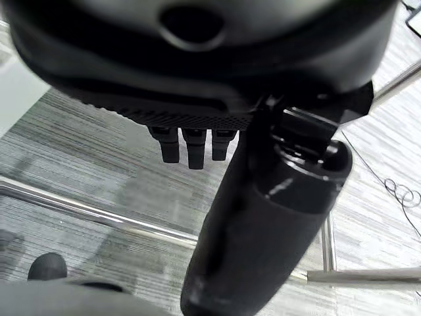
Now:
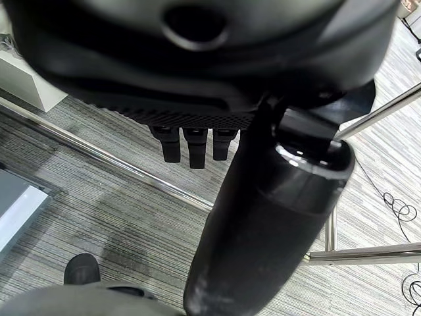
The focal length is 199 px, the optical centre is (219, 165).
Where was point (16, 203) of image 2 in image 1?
out of view
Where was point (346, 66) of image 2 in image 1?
on the gripper
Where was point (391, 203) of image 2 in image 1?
[394, 190]
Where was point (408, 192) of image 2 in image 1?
[410, 174]
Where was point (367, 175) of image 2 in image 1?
[366, 163]
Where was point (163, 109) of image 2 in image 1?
on the gripper
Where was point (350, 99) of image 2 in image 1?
on the gripper
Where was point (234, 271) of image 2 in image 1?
on the gripper
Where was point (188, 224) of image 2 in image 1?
[169, 252]
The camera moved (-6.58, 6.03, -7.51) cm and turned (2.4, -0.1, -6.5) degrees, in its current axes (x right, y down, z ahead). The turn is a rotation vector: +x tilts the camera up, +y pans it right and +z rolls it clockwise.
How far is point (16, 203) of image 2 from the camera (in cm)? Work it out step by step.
Match in image 1: out of view, so can't triangulate
Depth ≈ 35.8 cm
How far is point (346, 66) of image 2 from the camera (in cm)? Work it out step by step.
Match in image 1: it moves with the camera, so can't triangulate
Depth ≈ 5.2 cm
